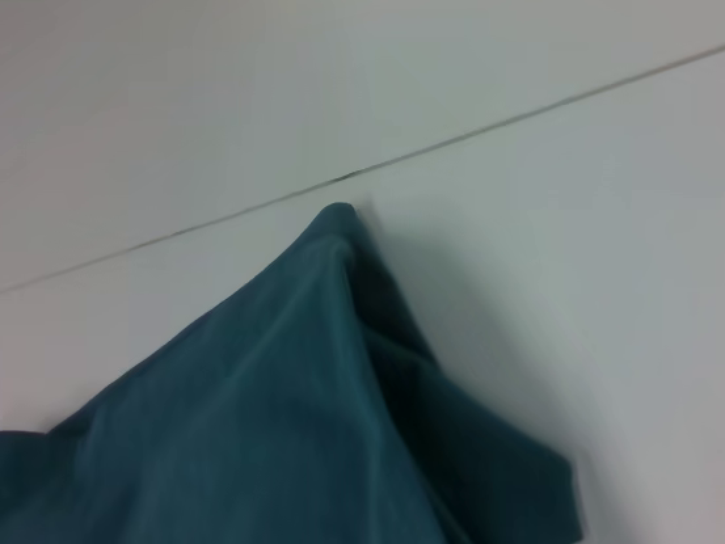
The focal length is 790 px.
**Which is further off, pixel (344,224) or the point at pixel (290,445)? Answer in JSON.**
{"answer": "pixel (344,224)"}

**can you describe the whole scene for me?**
a dark blue-green cloth fills the lower part of the view, folded up to a peak near the middle with a shadowed fold on its right side. behind it is a smooth, pale surface crossed by a thin slanted seam or line. nothing else is clearly in view.

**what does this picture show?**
a crumpled piece of dark teal fabric lying against a plain whitish surface with a thin dark line running across it.

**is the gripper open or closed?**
can't tell, no gripper is visible

